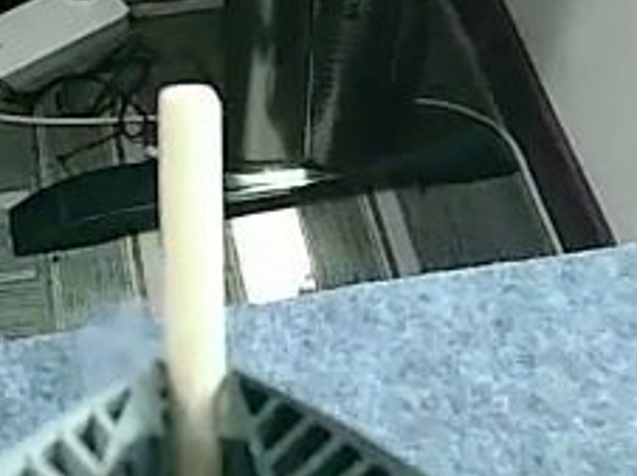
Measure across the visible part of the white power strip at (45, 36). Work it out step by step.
Actual size ≈ 8.5 cm
Edges: (26, 3), (66, 71)
Size in pixels = √((66 - 26)² + (71 - 3)²) = 79 px
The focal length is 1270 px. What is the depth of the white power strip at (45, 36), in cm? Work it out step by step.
Depth = focal length × actual size / size in pixels = 1270 × 8.5 / 79 = 136.6 cm
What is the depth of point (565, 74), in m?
1.229
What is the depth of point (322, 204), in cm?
120.6
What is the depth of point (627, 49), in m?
1.100
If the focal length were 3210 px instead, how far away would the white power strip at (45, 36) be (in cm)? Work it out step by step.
Depth = focal length × actual size / size in pixels = 3210 × 8.5 / 79 = 345.4 cm
